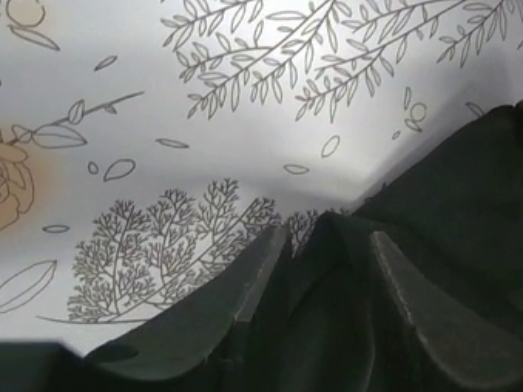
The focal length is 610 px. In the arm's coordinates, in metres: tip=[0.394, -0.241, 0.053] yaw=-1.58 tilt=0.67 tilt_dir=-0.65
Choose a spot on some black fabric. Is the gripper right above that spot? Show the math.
Black fabric: pixel (471, 215)
Going straight down, the gripper lands at: (276, 195)
Error right in the image ≈ 0.062 m
Error up in the image ≈ -0.012 m
Image right, in the arm's axes = (cos(yaw), sin(yaw)) = (cos(-1.58), sin(-1.58)) = (-0.009, -1.000)
Image up, in the arm's axes = (-sin(yaw), cos(yaw)) = (1.000, -0.009)
Move = error right × image right + error up × image up = 0.062 × (-0.009, -1.000) + (-0.012) × (1.000, -0.009) = (-0.013, -0.062) m
Goal = tip + move = (0.394, -0.241) + (-0.013, -0.062) = (0.381, -0.303) m
Distance to move = √((-0.013)² + (-0.062)²) = 0.063 m
Lined up (within 0.02 m)? 0.063 ≥ 0.02, so no
